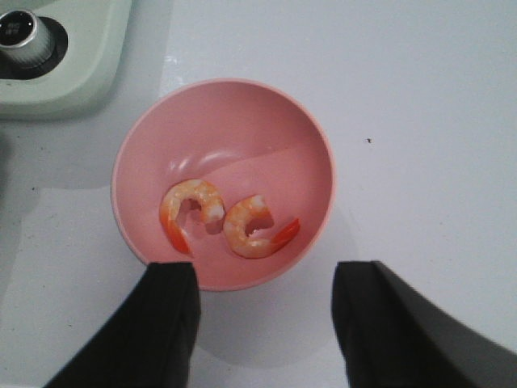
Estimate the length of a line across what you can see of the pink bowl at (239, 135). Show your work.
True size ~ 13.0 cm
Edges: (126, 138), (322, 226)
Apparent size = sqrt((322 - 126)**2 + (226 - 138)**2) = 215 px
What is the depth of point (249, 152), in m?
0.288
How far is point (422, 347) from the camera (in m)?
0.075
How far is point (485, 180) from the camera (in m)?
0.285
